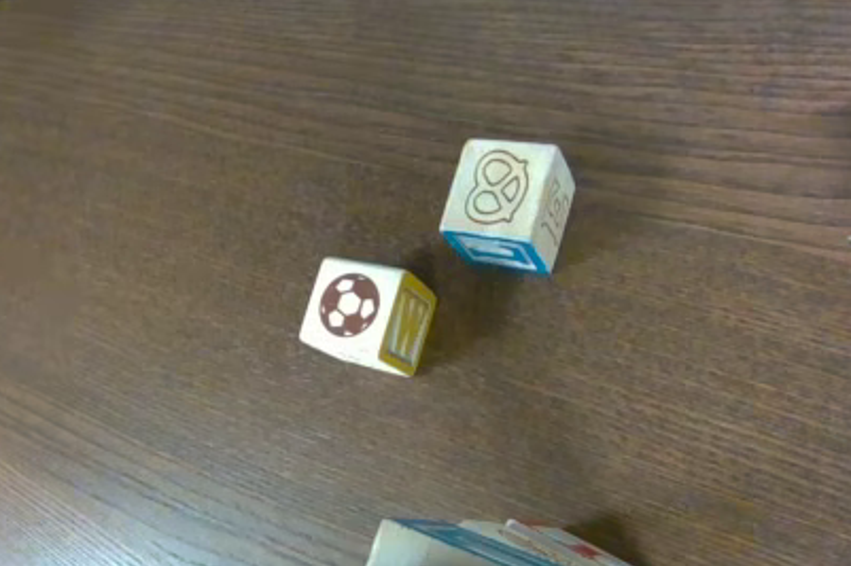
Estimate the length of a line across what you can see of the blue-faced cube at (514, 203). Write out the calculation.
Real size ≈ 3.8 cm
Edge pixels: (451, 193), (568, 213)
Size in pixels = √((568 − 451)² + (213 − 193)²) = 119 px
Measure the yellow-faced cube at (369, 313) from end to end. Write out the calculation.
Real size ≈ 4.1 cm
Edge pixels: (311, 297), (428, 330)
Size in pixels = √((428 − 311)² + (330 − 297)²) = 122 px
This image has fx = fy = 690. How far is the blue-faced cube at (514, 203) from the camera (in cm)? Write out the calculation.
Distance from the camera = focal length × real size / size in pixels = 690 × 3.8 / 119 = 22.0 cm
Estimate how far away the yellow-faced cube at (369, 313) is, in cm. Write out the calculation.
Distance from the camera = focal length × real size / size in pixels = 690 × 4.1 / 122 = 23.2 cm
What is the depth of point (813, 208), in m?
0.19
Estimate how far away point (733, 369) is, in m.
0.19
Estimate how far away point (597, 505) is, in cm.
20.1
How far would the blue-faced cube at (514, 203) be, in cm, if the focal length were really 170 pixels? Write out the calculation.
Distance from the camera = focal length × real size / size in pixels = 170 × 3.8 / 119 = 5.4 cm
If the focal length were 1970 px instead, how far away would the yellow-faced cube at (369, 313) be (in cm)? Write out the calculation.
Distance from the camera = focal length × real size / size in pixels = 1970 × 4.1 / 122 = 66.2 cm
